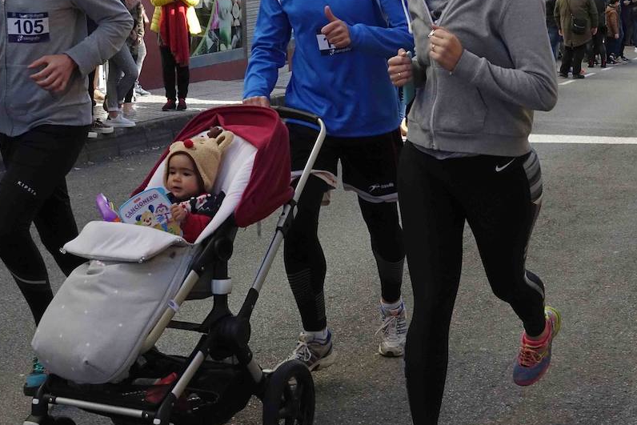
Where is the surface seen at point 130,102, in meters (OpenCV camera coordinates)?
(-2.11, -1.23, 13.72)

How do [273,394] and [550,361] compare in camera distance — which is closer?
[273,394]

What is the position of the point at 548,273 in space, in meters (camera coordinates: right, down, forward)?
(1.27, 0.33, 6.85)

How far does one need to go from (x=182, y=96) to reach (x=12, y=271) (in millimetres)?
9620

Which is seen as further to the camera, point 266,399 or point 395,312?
point 395,312

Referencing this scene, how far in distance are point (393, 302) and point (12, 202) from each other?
1.70 metres

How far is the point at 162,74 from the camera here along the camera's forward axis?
54.4 feet

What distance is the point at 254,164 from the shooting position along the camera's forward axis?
4.07 m

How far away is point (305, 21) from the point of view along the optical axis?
4.75 meters

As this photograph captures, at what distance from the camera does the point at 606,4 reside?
25.6 metres

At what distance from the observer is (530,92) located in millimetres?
3679

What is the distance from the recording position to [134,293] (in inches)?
146

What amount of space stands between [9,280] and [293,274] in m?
2.53

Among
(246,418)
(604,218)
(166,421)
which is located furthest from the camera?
(604,218)

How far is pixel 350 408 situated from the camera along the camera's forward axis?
4710 mm

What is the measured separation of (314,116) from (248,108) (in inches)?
14.0

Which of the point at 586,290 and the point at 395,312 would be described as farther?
the point at 586,290

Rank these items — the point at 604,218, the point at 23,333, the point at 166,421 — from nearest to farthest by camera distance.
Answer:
1. the point at 166,421
2. the point at 23,333
3. the point at 604,218

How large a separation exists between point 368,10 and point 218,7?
48.2 feet

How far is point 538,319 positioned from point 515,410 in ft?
2.09

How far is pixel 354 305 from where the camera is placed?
20.3ft

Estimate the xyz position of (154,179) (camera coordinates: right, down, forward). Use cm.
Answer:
(-56, -11, 418)

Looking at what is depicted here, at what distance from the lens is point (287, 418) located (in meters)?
4.22
